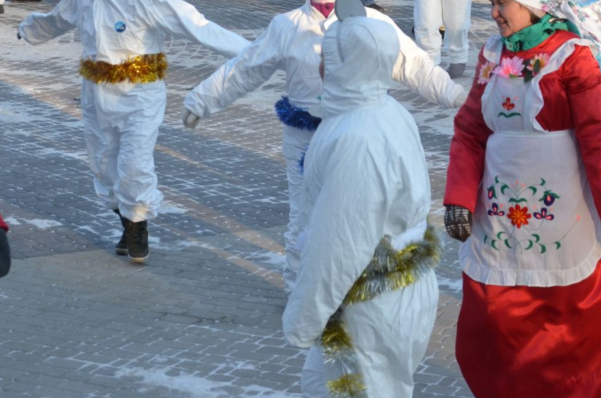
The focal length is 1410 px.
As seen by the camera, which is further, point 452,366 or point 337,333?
point 452,366

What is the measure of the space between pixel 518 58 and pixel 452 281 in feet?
7.71

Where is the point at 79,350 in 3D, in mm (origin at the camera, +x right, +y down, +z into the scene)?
(-1010, 691, 6389)

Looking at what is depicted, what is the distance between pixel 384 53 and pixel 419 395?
2.11 m

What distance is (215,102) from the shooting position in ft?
21.9

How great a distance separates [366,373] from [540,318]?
1.23m

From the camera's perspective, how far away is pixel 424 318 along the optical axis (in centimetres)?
443

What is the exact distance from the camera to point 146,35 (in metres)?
7.56

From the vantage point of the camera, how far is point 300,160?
6811 mm

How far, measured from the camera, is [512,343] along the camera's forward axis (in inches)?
211

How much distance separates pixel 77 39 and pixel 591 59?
27.1ft

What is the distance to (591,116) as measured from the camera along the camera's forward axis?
17.1ft

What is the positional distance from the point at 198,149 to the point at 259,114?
1.11 meters

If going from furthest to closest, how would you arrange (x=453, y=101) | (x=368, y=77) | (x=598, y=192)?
(x=453, y=101)
(x=598, y=192)
(x=368, y=77)

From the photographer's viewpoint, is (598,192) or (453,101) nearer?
(598,192)

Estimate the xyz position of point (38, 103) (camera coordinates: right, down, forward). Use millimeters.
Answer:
(-2096, -767, 11131)

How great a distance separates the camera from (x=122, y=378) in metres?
6.08

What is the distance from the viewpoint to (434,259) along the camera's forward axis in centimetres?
444

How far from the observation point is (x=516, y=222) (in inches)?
210

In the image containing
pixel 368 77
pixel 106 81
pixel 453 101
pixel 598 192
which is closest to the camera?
pixel 368 77

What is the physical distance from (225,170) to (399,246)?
5.17 metres

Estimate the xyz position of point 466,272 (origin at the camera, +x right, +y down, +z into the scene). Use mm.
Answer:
(633, 280, 5479)

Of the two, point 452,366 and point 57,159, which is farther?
point 57,159
